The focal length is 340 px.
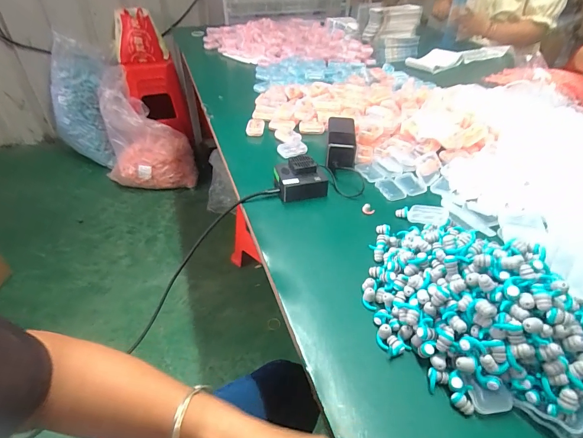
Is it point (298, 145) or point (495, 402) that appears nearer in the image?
point (495, 402)

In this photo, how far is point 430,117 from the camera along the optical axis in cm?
71.0

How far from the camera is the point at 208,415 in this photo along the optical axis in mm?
268

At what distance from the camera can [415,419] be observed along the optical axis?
0.31 meters

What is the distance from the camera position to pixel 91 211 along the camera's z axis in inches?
71.15

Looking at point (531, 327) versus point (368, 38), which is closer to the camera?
point (531, 327)

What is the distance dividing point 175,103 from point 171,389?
2.13m

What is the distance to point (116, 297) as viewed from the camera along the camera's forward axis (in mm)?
1325

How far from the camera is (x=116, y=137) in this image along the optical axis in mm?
1898

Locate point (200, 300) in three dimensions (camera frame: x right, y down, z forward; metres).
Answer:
(-0.354, 0.317, 1.303)

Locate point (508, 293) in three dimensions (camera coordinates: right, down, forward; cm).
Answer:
(20.7, 7.1, 32.0)

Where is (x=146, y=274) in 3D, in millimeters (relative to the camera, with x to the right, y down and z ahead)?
(-604, 234, 1407)

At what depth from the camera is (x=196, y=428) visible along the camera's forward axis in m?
0.26

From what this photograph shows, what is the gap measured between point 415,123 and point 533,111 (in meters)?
0.28

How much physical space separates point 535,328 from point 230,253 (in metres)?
1.28

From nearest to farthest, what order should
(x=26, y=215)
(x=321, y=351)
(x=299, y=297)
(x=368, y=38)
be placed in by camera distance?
1. (x=321, y=351)
2. (x=299, y=297)
3. (x=368, y=38)
4. (x=26, y=215)

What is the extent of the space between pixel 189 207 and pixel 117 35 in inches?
45.71

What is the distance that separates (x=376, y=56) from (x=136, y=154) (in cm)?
131.9

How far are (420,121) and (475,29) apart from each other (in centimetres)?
87.0

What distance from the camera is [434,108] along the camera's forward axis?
739 millimetres

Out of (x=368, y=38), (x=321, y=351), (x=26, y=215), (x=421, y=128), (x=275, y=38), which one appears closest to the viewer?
(x=321, y=351)

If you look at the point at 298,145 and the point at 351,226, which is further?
the point at 298,145

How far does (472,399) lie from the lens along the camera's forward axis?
1.022 ft
